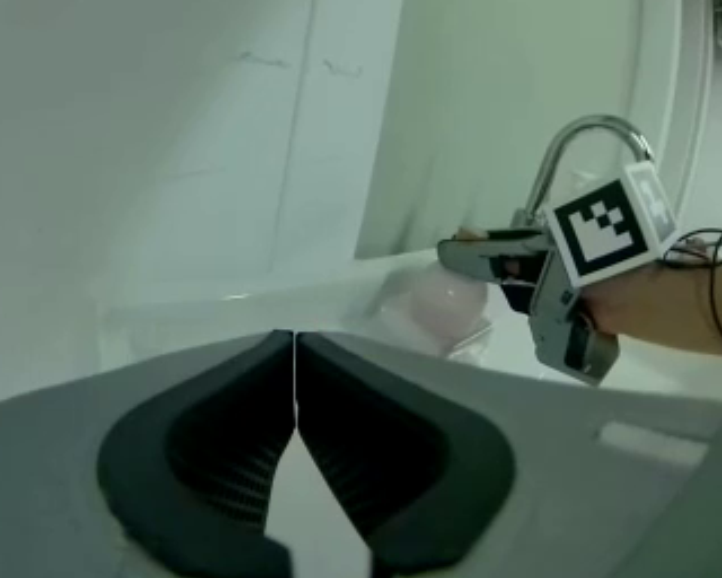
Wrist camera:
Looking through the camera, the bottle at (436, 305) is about 37.0 cm away.
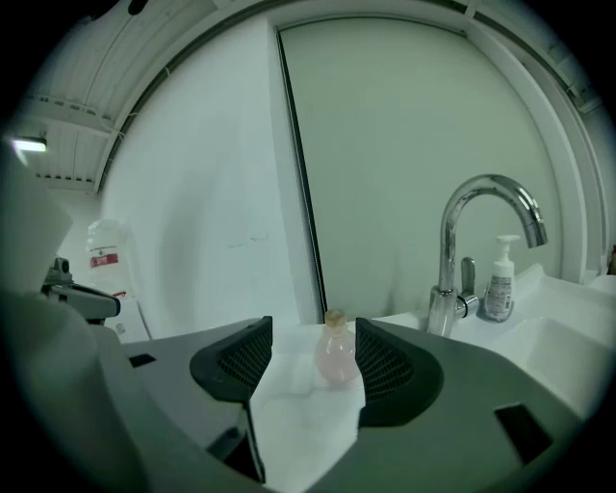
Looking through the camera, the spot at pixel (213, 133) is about 30.8 cm away.
